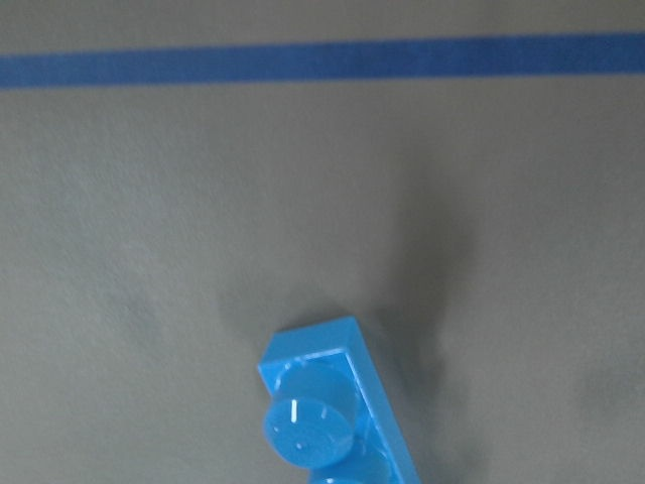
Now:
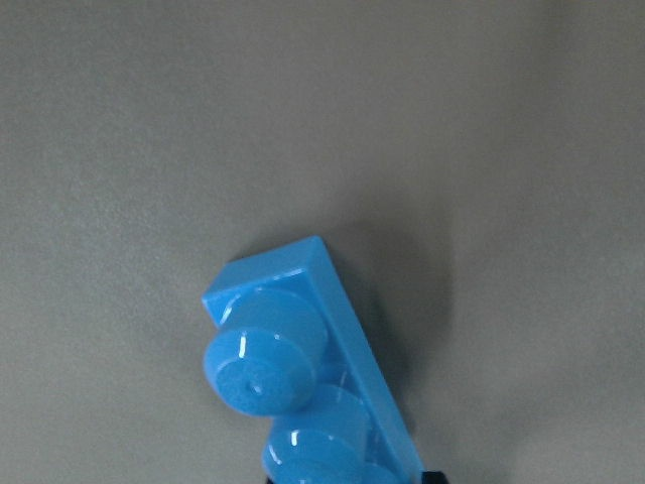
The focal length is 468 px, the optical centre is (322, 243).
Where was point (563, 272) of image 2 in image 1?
[554, 325]
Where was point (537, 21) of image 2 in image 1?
[536, 114]
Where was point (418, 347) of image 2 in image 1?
[421, 384]
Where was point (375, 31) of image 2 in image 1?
[396, 114]
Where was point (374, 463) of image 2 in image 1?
out of view
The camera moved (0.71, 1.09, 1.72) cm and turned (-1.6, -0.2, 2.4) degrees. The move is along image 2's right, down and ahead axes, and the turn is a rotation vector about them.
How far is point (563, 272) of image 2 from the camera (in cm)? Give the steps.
Same point in image 1: (554, 325)
Lens distortion: small
Without the rotation = (554, 325) rotated by (1.6, 0.2, -2.4) degrees = (558, 302)
Disparity in y = 302 - 272 = 30 px
Pixels from centre = 302 - 243 = 59 px
Depth = (focal length · move down - pixels from centre · move ahead) / disparity = (468 · 1.09 - 59 · 1.72) / 30 = (510.12 - 101.48) / 30 = 408.64 / 30 = 13.6 cm
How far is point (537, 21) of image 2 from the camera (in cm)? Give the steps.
Same point in image 1: (536, 114)
Lens distortion: small
Without the rotation = (536, 114) rotated by (1.6, 0.2, -2.4) degrees = (534, 91)
Disparity in y = 91 - 21 = 70 px
Pixels from centre = 91 - 243 = -152 px
Depth = (focal length · move down - pixels from centre · move ahead) / disparity = (468 · 1.09 - (-152) · 1.72) / 70 = (510.12 - (-261.44)) / 70 = 771.56 / 70 = 11.0 cm
